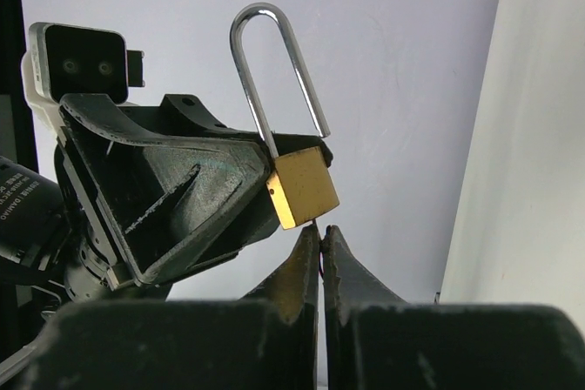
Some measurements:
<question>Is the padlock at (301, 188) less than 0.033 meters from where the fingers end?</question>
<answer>Yes</answer>
